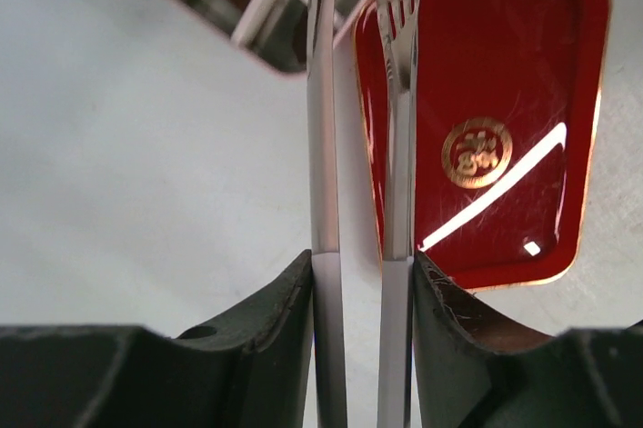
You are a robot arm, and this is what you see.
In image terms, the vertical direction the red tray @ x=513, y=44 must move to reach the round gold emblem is down.
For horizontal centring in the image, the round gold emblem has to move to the left.
